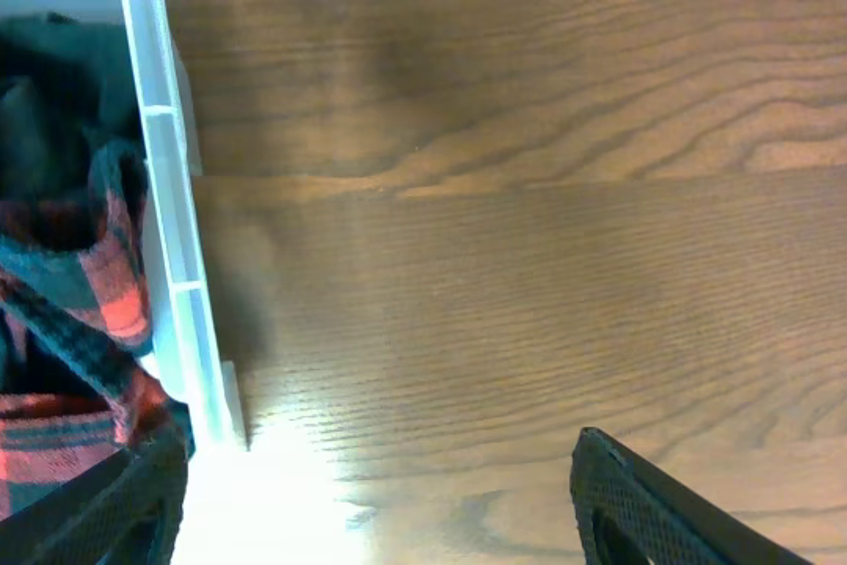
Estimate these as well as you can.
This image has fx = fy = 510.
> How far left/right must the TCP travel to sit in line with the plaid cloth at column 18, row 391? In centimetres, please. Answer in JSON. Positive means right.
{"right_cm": -12.8}
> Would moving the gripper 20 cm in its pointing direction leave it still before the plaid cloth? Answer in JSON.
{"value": false}
